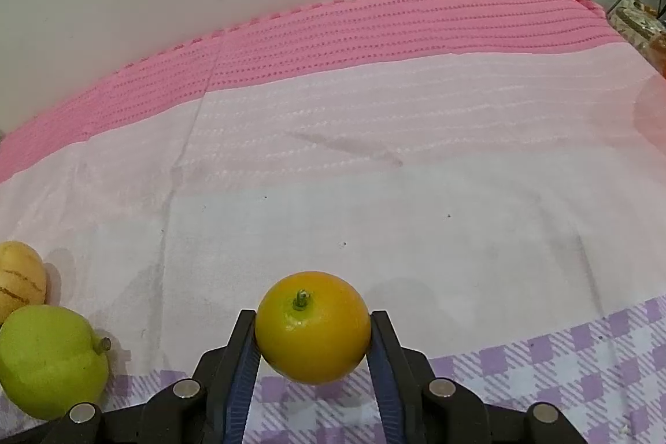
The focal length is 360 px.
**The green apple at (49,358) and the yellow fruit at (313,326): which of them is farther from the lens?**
The green apple is the farther one.

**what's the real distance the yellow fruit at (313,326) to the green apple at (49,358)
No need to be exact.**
They're about 15 cm apart.

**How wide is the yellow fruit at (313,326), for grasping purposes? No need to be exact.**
Probably around 3 cm.

